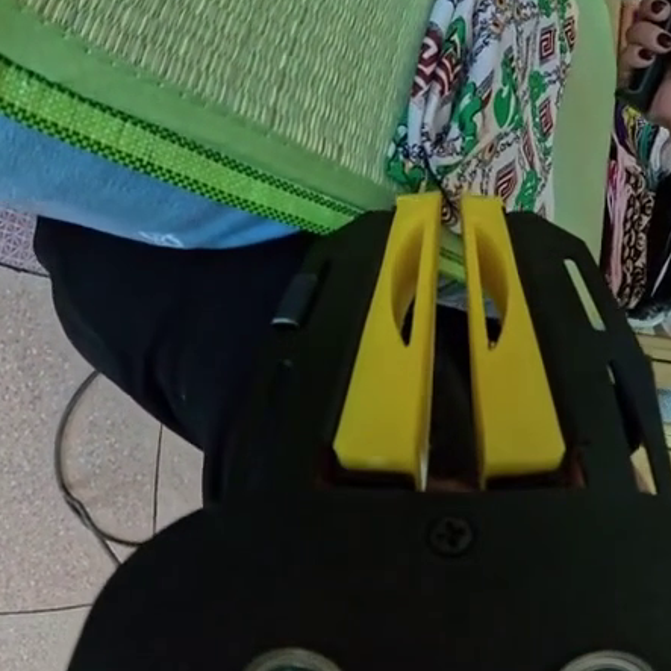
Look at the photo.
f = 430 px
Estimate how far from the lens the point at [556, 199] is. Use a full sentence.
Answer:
The point at [556, 199] sits 1.091 m from the camera.
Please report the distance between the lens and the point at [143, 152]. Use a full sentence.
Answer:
From where the picture was taken, the point at [143, 152] is about 0.287 m away.
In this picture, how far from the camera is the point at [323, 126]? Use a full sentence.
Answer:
The range from the camera to the point at [323, 126] is 0.393 m.
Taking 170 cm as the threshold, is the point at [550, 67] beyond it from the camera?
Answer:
no
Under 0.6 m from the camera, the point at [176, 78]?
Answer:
yes
